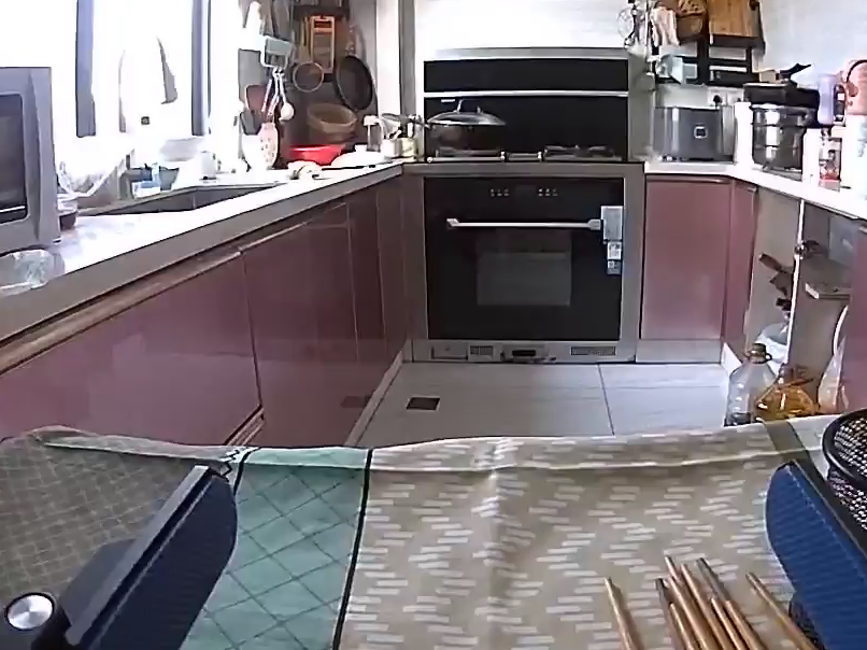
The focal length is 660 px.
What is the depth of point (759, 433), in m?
0.435
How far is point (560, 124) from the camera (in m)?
2.780
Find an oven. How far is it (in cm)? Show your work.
Location: (528, 252)
Edges: (426, 263), (638, 263)
Apparent size = 638 - 426 = 212 px
Actual size ≈ 81.6 cm
Depth = focal length · actual size / apparent size = 660 · 81.6 / 212 = 254.0 cm
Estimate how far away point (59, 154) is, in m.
1.282
